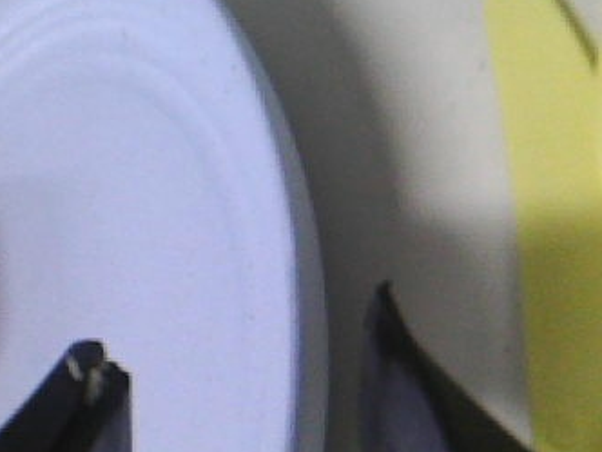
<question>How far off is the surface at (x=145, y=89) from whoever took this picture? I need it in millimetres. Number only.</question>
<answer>230</answer>
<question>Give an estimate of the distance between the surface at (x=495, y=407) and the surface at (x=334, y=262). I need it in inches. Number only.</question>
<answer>1.7</answer>
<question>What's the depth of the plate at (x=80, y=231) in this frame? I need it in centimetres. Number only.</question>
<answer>24.1</answer>
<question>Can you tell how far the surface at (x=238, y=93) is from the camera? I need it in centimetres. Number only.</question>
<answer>16.4</answer>
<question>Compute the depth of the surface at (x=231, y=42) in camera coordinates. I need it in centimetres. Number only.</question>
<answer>16.1</answer>
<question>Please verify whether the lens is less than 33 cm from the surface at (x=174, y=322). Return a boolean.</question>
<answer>True</answer>
